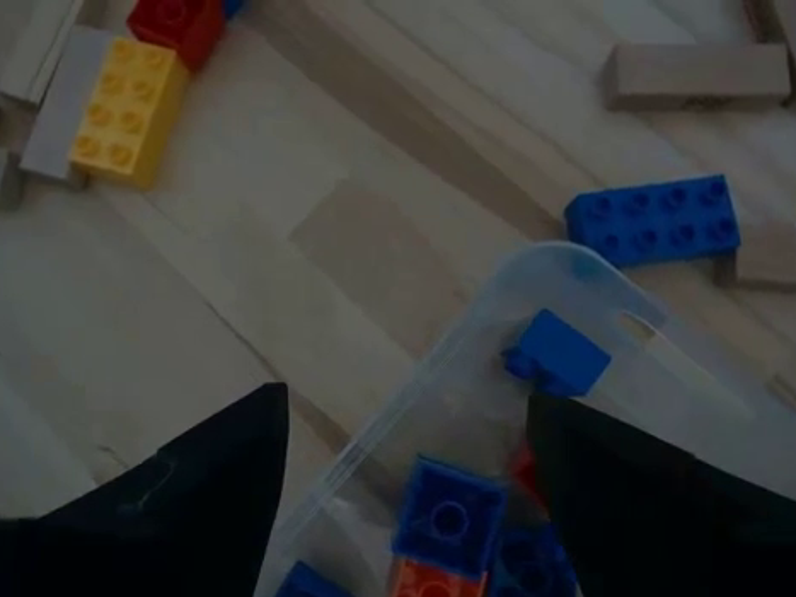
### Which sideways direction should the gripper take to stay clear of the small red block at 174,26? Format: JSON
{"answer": "right"}

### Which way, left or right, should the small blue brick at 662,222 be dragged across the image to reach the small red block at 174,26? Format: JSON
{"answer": "left"}

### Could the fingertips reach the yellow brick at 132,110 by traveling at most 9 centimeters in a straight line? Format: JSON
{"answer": false}

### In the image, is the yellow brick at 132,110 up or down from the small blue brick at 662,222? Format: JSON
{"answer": "up"}

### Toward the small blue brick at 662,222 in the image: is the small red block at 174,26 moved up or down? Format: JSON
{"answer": "down"}

